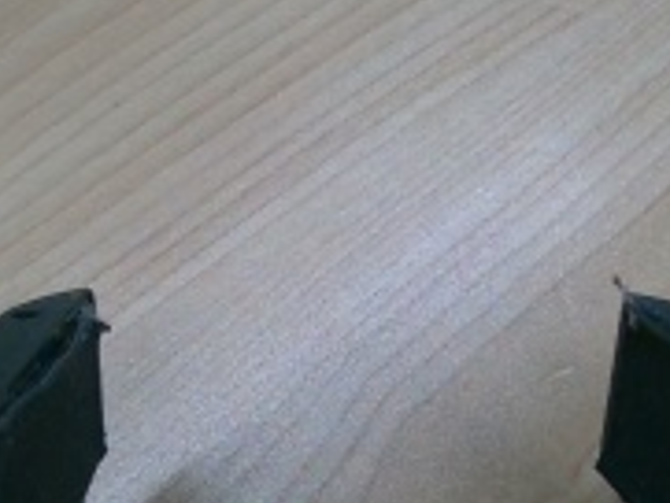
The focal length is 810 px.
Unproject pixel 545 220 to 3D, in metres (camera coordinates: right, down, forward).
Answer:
(0.035, -0.005, 0.139)

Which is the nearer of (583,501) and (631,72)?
(583,501)

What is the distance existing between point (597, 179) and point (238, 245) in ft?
0.208

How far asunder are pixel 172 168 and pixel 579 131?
0.244ft

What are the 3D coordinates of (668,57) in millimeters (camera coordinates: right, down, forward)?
(64, -37, 161)

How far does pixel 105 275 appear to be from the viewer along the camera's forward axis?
5.25 inches

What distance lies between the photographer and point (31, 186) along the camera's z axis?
14.5 cm

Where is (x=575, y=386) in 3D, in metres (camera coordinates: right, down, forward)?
(0.035, 0.020, 0.120)

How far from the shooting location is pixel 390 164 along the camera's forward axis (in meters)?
0.147

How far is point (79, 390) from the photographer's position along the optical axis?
8.6 cm

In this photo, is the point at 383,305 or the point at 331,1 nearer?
the point at 383,305

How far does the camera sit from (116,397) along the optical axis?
12.0cm

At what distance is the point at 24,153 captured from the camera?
0.150 m

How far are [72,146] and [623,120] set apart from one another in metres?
0.102

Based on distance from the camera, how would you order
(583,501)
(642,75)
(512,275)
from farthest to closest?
(642,75) → (512,275) → (583,501)

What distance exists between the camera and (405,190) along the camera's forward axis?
143 millimetres

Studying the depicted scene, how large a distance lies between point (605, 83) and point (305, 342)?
0.079m

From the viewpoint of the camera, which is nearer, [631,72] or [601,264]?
[601,264]

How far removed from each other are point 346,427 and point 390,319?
0.065ft

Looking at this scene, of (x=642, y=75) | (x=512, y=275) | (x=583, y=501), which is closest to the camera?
(x=583, y=501)

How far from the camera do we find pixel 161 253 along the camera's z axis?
13.6 cm

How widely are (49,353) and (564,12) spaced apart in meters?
0.131

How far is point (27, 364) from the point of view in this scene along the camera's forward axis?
7.7 centimetres
